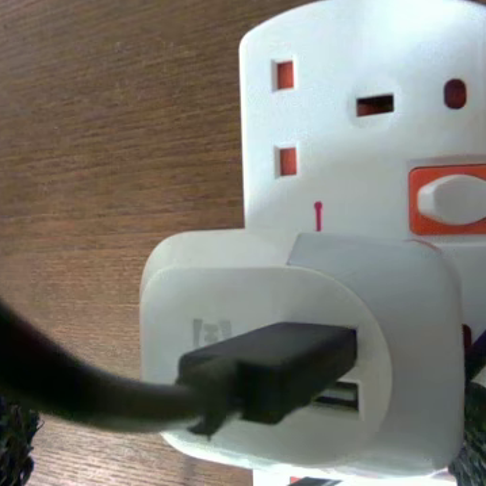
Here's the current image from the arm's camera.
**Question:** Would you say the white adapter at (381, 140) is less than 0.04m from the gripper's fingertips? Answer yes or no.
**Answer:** no

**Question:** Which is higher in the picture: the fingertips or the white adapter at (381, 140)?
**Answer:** the white adapter at (381, 140)

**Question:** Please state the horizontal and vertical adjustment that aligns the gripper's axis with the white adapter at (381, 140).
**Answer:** 0.032m right and 0.050m up

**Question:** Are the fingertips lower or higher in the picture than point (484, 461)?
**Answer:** higher

